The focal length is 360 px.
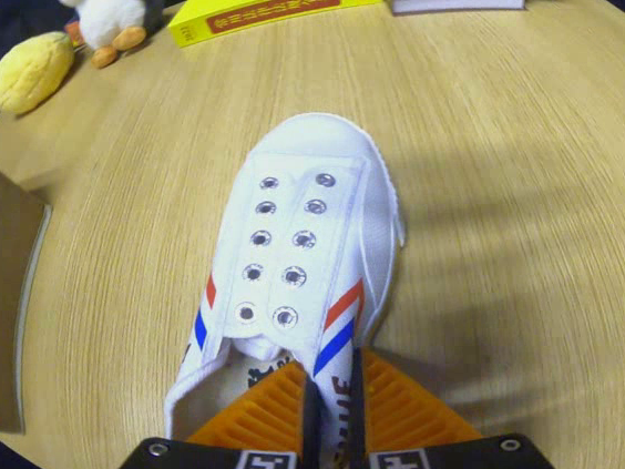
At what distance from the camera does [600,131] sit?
0.629 feet

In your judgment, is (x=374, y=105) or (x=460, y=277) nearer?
(x=460, y=277)

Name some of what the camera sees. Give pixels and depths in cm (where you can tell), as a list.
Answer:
- white shoe [301, 261]
- wooden table [555, 218]: 17.6 cm
- penguin plush [109, 7]: 35.7 cm
- yellow squishy bun [31, 74]

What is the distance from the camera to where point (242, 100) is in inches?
11.41

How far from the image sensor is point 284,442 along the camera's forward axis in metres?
0.089

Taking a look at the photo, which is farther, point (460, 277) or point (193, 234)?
point (193, 234)

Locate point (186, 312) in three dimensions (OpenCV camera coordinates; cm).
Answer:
(-7.7, 5.5, 20.8)

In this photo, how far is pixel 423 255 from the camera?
18.9 centimetres

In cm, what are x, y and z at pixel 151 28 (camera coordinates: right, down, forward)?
(-25.0, -34.8, 42.4)

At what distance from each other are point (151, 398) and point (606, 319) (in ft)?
0.870

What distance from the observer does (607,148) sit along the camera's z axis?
184 mm

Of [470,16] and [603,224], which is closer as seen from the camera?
[603,224]

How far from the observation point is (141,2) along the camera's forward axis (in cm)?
38.1

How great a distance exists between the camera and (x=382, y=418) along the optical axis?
99mm

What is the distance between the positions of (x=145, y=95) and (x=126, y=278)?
0.238 meters

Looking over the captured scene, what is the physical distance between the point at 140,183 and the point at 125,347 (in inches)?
5.90

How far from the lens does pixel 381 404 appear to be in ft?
0.351

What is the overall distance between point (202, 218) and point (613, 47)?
426 millimetres
